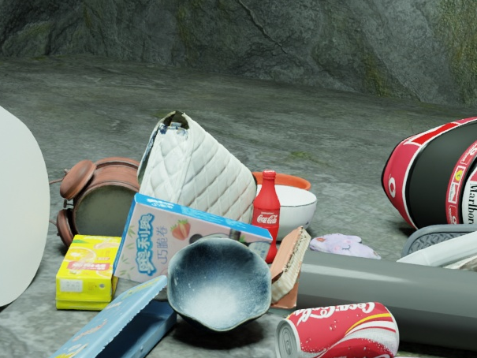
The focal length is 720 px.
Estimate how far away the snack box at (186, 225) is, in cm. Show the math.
Opposite edges: (124, 228), (264, 266)
Actual span: about 15.7 cm
Apparent span = sqrt((264 - 124)^2 + (266 - 228)^2) = 145 px
Depth = focal length * actual span / apparent span = 720 * 15.7 / 145 = 78.0 cm
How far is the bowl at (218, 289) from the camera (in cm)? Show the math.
Opposite edges: (166, 284), (271, 284)
Actual span: about 10.7 cm
Apparent span = 271 - 166 = 105 px
Depth = focal length * actual span / apparent span = 720 * 10.7 / 105 = 73.4 cm
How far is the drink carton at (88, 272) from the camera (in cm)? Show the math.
Opposite edges: (88, 235), (88, 310)
Actual span: about 8.5 cm
Apparent span = 310 - 235 = 75 px
Depth = focal length * actual span / apparent span = 720 * 8.5 / 75 = 81.6 cm
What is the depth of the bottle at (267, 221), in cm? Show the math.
Opposite edges: (270, 170), (267, 263)
Actual span: about 12.1 cm
Apparent span = sqrt((270 - 267)^2 + (263 - 170)^2) = 93 px
Depth = focal length * actual span / apparent span = 720 * 12.1 / 93 = 93.7 cm
